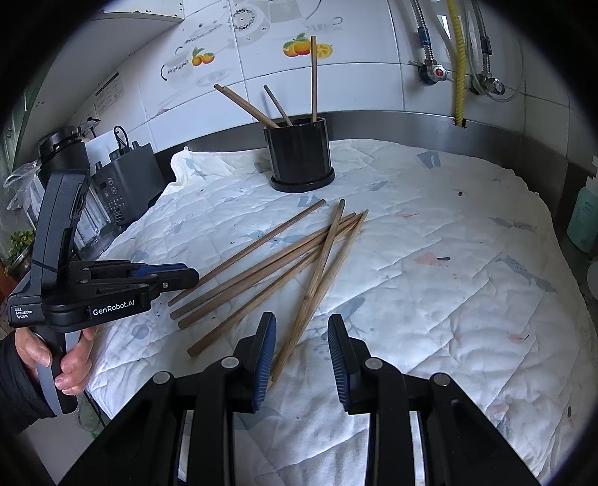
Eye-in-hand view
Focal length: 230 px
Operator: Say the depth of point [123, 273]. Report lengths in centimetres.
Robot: about 17.7 cm
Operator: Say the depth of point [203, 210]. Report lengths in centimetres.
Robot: about 37.1 cm
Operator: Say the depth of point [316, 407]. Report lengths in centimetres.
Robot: about 11.9 cm
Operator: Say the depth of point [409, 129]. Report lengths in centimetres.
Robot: about 36.7 cm
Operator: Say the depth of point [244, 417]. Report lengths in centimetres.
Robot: about 11.8 cm
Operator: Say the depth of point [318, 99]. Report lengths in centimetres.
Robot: about 39.5 cm
